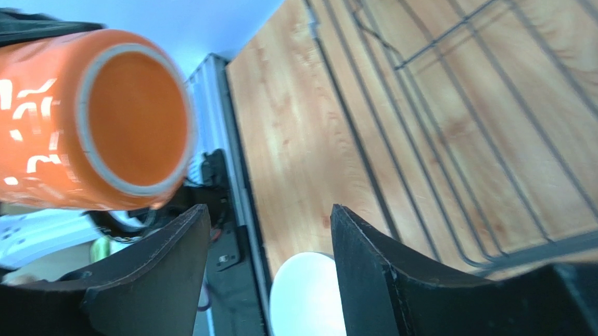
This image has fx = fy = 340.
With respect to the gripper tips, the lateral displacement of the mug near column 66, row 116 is 8 centimetres left.
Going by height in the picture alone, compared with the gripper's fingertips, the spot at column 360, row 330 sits lower.
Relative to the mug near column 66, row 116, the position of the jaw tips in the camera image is lower.
